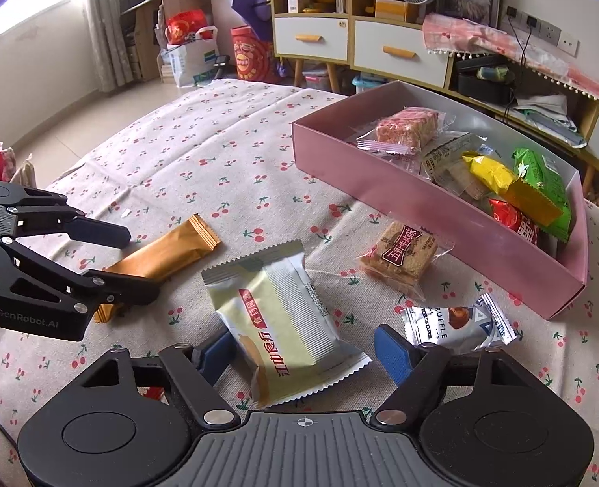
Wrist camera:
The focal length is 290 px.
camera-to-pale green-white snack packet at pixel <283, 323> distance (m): 0.132
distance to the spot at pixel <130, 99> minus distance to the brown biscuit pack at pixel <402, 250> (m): 1.464
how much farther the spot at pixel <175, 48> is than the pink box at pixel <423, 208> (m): 1.171
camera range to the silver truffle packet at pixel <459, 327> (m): 0.138
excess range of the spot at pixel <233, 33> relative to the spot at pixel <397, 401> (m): 1.161
